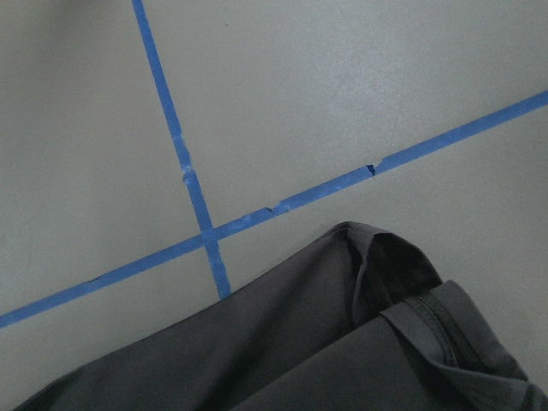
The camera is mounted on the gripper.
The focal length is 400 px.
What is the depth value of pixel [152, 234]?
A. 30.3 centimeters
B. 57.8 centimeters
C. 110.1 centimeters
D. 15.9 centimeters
A.
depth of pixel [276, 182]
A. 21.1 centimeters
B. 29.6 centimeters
B.
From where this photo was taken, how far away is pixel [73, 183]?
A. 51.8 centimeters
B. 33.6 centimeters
B.
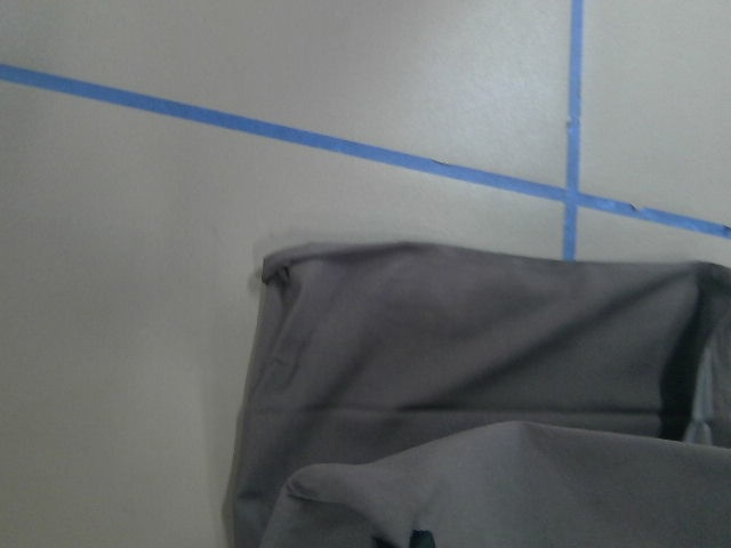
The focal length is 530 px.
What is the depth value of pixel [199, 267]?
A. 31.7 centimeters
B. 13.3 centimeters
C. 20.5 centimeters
A.
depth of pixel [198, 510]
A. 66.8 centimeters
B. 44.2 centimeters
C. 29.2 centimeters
C.
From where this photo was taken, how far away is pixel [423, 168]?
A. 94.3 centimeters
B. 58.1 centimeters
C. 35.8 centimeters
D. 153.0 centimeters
C.
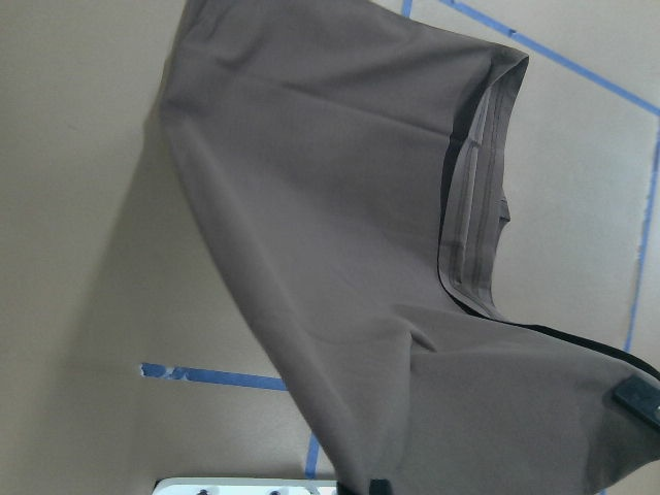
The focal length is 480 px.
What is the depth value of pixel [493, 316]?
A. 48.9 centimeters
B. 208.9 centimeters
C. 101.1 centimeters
A.
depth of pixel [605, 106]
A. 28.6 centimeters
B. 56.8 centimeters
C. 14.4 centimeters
B.
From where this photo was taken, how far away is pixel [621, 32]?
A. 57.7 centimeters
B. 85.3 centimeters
A.
